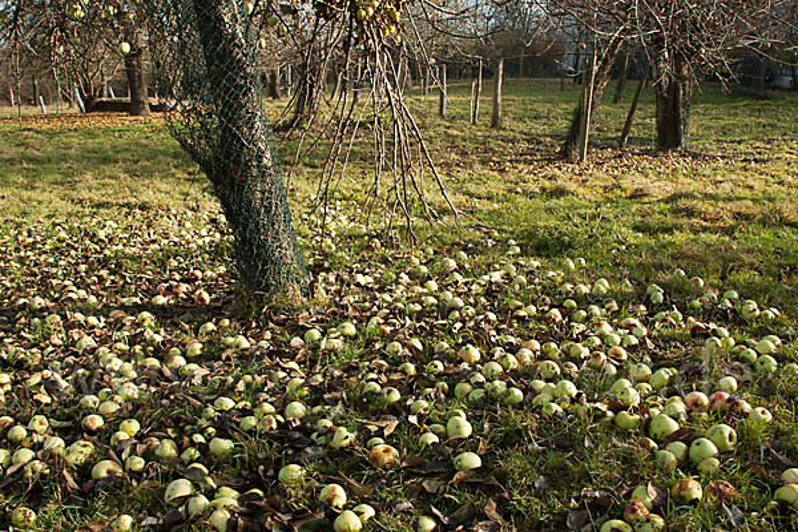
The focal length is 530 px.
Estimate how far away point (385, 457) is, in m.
2.566
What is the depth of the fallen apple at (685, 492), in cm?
220.5
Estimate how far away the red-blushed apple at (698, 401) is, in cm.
277.1
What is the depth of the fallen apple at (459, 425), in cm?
271.8
